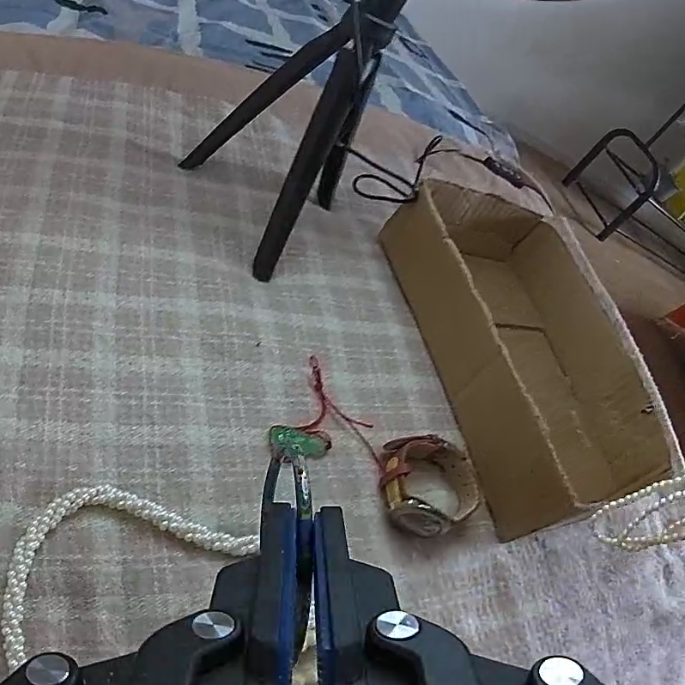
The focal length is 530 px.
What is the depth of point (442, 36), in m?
1.468
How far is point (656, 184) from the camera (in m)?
1.472
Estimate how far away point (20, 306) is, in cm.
24.4
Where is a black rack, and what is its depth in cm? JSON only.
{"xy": [643, 199], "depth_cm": 152.5}
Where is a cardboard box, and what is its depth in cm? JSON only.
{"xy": [562, 427], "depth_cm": 37.9}
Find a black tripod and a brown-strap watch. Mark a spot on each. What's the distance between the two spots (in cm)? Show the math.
Black tripod: pixel (372, 16), depth ≈ 24.4 cm
Brown-strap watch: pixel (409, 512), depth ≈ 26.8 cm
Offset across the image ≈ 27.5 cm
Depth offset = 26.8 - 24.4 = 2.4 cm
Total distance = √(offset across the image² + depth offset²) = √(27.5² + 2.4²) = 27.6 cm
